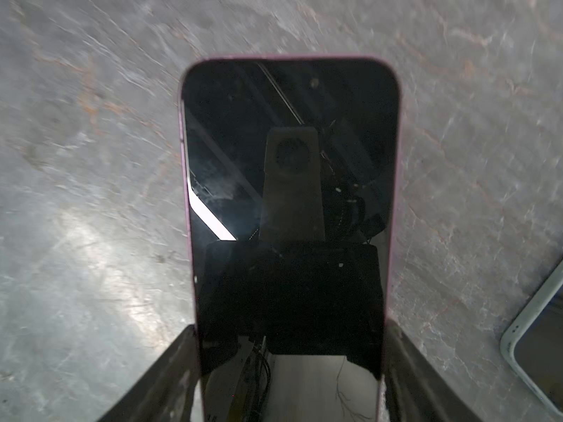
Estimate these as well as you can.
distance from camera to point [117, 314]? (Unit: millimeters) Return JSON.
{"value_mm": 172}
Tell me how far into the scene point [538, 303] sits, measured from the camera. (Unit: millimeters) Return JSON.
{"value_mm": 190}
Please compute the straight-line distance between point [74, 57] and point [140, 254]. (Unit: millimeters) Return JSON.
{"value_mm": 143}
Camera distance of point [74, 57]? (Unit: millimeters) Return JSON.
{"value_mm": 174}
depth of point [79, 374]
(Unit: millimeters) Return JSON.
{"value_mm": 169}
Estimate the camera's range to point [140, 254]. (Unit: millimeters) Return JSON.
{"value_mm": 174}
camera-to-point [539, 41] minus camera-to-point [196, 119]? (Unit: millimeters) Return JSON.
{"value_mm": 130}
